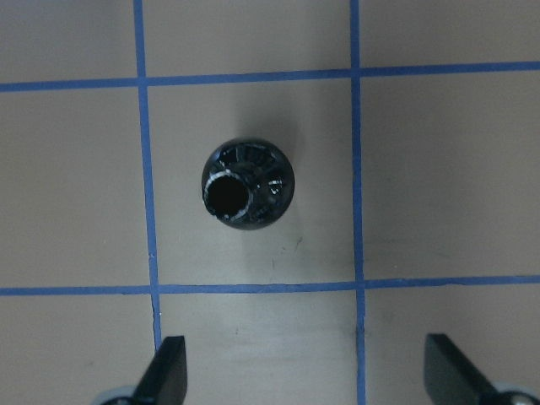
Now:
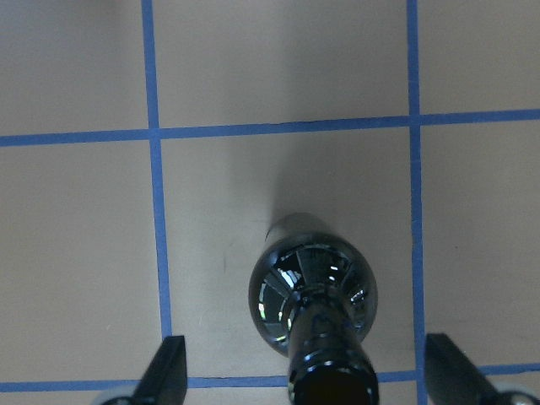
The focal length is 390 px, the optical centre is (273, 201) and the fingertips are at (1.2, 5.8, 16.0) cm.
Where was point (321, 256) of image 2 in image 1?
[255, 152]
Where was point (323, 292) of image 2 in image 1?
[249, 169]
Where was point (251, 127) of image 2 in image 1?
[221, 77]
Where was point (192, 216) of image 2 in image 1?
[174, 150]
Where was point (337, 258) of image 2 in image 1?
[267, 156]
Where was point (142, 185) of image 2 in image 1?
[132, 124]
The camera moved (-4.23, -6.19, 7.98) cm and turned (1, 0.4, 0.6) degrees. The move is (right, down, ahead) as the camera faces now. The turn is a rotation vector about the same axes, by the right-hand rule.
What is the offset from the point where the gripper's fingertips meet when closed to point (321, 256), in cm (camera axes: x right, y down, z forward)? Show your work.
Match in image 1: (255, 152)
Lens distortion: small
With the camera's turn undone = (255, 152) rotated by (-1, -0.4, -0.6) degrees = (252, 159)
Shift in y = 159 - 256 = -97 px
Pixels from centre = 159 - 201 = -42 px
Depth = (focal length * move down - pixels from centre * move ahead) / shift = (390 * (-6.19) - (-42) * 7.98) / (-97) = (-2414.1 - (-335.16)) / (-97) = -2078.94 / (-97) = 21.4 cm
Right of the camera = (x - centre x) * depth / focal length = (321 - 273) * 21.4 / 390 = 2.6 cm
Down from the camera = (y - centre y) * depth / focal length = (256 - 201) * 21.4 / 390 = 3.0 cm
Offset = (right, down, depth) - fingertips = (2.6, 3.0, 21.4) - (1.2, 5.8, 16.0) = (1.4, -2.8, 5.4) cm
Between the fingers? no
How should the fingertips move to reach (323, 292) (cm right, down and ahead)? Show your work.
Match in image 1: (249, 169)
Lens distortion: small
With the camera's turn undone = (249, 169) rotated by (-1, -0.4, -0.6) degrees = (246, 176)
Shift in y = 176 - 292 = -116 px
Pixels from centre = 176 - 201 = -25 px
Depth = (focal length * move down - pixels from centre * move ahead) / shift = (390 * (-6.19) - (-25) * 7.98) / (-116) = (-2414.1 - (-199.5)) / (-116) = -2214.6 / (-116) = 19.1 cm
Right of the camera = (x - centre x) * depth / focal length = (323 - 273) * 19.1 / 390 = 2.4 cm
Down from the camera = (y - centre y) * depth / focal length = (292 - 201) * 19.1 / 390 = 4.5 cm
Offset = (right, down, depth) - fingertips = (2.4, 4.5, 19.1) - (1.2, 5.8, 16.0) = (1.2, -1.3, 3.1) cm
Between the fingers? no
